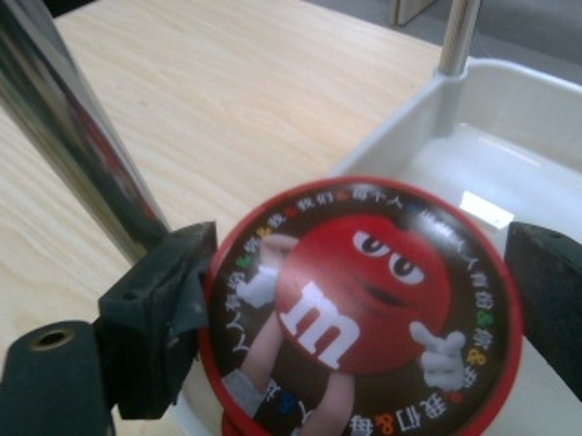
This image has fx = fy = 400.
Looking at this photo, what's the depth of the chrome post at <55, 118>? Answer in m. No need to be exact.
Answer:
0.06 m
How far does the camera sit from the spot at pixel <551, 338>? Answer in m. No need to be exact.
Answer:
0.07 m
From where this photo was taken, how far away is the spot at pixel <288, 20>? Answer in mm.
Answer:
379 mm
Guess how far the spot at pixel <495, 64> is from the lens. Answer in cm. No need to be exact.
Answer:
20 cm
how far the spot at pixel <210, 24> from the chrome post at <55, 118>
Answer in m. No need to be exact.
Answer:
0.37 m
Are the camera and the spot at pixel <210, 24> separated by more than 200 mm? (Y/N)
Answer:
Y
